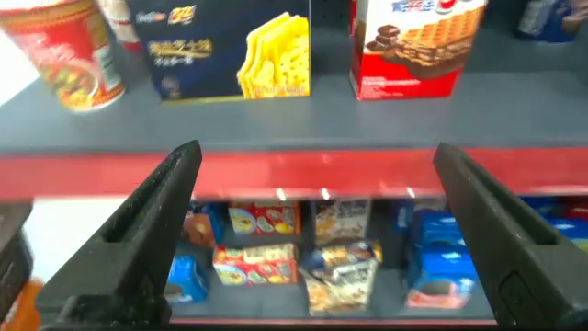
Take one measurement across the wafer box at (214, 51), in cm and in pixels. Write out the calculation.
True span ≈ 15.5 cm
Edges: (143, 51), (309, 51)
Span in pixels = 309 - 143 = 166 px
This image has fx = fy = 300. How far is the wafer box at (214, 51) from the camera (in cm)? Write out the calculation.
Distance from the camera = focal length × true span / span in pixels = 300 × 15.5 / 166 = 28.0 cm
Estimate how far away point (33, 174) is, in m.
0.269
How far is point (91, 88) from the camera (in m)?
0.307
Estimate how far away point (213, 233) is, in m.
0.609
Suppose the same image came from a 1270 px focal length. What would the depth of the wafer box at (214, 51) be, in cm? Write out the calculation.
Distance from the camera = focal length × true span / span in pixels = 1270 × 15.5 / 166 = 118.6 cm
